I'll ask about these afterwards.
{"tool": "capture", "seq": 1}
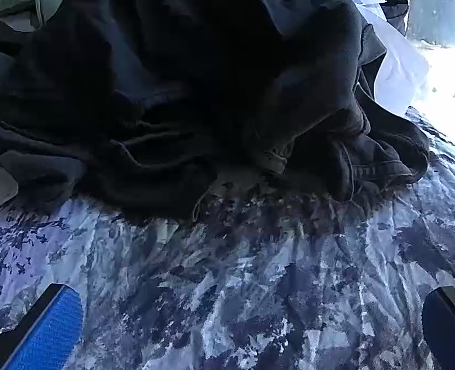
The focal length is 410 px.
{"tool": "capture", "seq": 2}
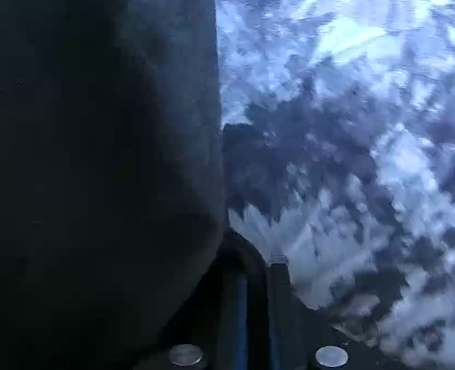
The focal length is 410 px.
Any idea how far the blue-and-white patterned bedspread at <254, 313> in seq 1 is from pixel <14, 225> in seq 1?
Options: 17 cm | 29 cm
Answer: 17 cm
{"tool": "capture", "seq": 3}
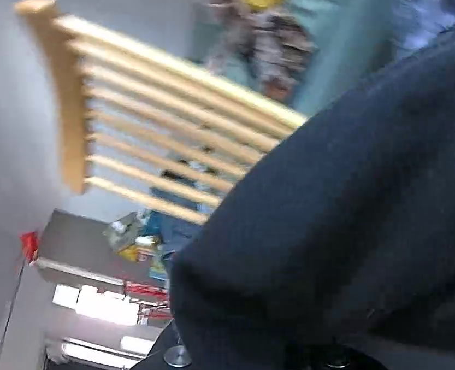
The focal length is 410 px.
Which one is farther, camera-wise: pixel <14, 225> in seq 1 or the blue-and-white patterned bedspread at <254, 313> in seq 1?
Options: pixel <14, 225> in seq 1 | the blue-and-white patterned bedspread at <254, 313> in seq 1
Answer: pixel <14, 225> in seq 1
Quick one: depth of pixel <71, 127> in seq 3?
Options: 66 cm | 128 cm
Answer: 66 cm
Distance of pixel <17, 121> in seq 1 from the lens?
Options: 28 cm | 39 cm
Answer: 28 cm
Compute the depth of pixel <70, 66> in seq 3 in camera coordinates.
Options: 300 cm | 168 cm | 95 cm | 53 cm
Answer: 53 cm
